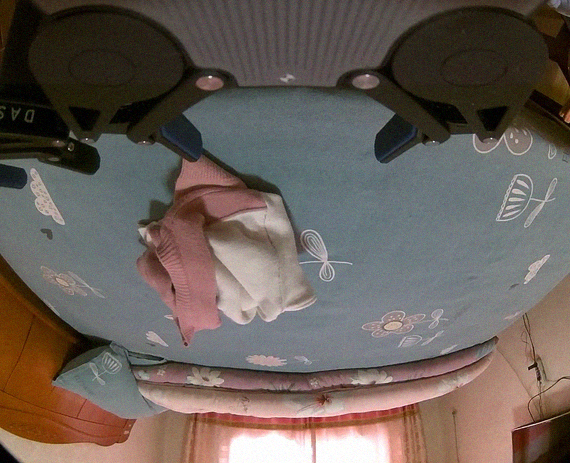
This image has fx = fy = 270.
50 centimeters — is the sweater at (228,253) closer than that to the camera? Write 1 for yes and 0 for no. 1
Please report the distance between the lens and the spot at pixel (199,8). I'd estimate 3.5 centimeters.
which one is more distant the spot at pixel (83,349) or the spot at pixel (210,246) The spot at pixel (83,349) sits farther back.
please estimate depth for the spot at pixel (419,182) The camera is 31.7 centimeters from the spot at pixel (419,182).
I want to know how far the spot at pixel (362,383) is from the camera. Maybe 95.8 centimeters.
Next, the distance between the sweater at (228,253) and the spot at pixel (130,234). Around 21.8 centimeters.
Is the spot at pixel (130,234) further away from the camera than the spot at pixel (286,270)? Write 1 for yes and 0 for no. 1
